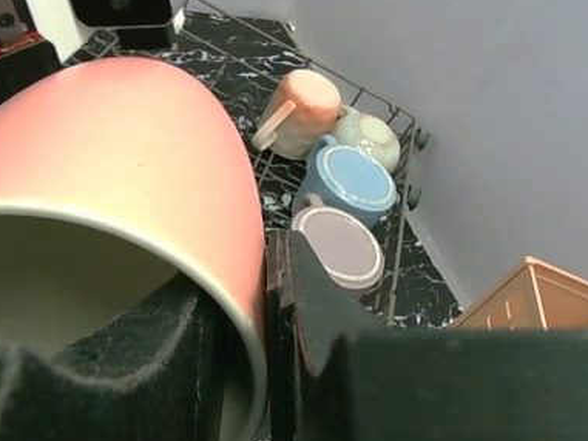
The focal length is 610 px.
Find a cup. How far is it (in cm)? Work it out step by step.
Pixel: (304, 105)
Edges: (281, 154), (321, 74)
Apparent span = √((321 - 281)² + (154 - 74)²) = 89 px
Actual span ≈ 11.5 cm
Depth = focal length × actual span / apparent span = 610 × 11.5 / 89 = 78.8 cm
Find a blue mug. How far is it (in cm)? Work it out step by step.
Pixel: (344, 181)
Edges: (307, 173), (394, 202)
Apparent span = √((394 - 307)² + (202 - 173)²) = 92 px
Actual span ≈ 10.4 cm
Depth = focal length × actual span / apparent span = 610 × 10.4 / 92 = 69.0 cm
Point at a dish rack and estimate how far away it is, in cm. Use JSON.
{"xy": [557, 309], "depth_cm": 42.6}
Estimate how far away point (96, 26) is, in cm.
24.0
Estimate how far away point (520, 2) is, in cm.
72.0
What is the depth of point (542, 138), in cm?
69.8
